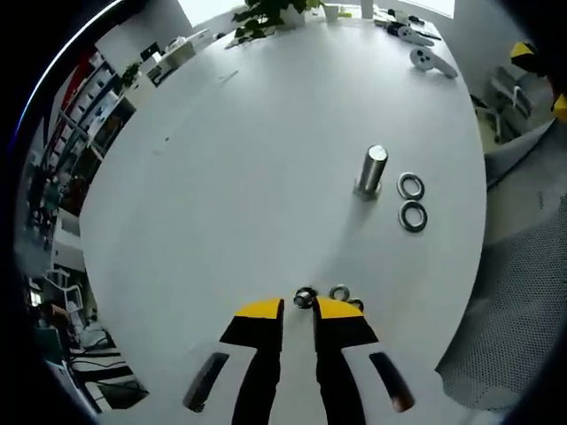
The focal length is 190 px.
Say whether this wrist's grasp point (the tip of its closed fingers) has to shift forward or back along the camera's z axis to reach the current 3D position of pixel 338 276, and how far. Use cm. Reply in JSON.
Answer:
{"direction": "forward", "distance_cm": 5.2}

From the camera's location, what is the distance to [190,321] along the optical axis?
0.614 ft

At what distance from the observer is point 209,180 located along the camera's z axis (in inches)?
9.85

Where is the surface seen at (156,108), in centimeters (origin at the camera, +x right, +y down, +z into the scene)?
(-48.8, -37.7, 43.7)

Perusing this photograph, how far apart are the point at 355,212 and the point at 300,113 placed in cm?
17.6

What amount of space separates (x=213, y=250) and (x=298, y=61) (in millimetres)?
435

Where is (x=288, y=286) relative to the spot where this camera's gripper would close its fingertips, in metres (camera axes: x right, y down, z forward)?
(-0.005, 0.022, 0.059)

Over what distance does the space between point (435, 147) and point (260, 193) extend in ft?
0.833

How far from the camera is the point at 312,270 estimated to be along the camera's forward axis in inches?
7.24

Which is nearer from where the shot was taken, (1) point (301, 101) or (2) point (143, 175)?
(1) point (301, 101)

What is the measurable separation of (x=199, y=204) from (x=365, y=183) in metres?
0.215

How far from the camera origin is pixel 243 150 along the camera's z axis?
25.5 centimetres

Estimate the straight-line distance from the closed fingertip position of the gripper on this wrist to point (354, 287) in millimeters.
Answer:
79

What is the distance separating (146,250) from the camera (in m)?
0.238

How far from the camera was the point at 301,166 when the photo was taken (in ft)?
0.738

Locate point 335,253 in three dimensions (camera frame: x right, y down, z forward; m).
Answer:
(0.040, 0.038, 0.185)

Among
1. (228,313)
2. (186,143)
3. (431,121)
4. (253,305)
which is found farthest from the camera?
(186,143)

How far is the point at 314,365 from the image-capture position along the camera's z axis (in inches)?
5.88

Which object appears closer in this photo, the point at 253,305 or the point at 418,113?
the point at 253,305

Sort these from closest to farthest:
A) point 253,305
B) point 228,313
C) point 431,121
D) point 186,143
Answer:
1. point 253,305
2. point 228,313
3. point 431,121
4. point 186,143

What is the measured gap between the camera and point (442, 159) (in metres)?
0.192

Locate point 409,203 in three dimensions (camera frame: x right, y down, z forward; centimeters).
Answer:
(12.9, -1.4, 18.4)

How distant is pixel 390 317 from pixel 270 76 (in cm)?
46.3

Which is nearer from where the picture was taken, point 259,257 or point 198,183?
point 259,257

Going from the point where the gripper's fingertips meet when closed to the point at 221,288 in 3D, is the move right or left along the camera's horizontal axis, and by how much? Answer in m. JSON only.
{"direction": "left", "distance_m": 0.083}

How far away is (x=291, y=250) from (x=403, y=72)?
43.1 centimetres

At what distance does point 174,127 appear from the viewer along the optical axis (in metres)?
0.335
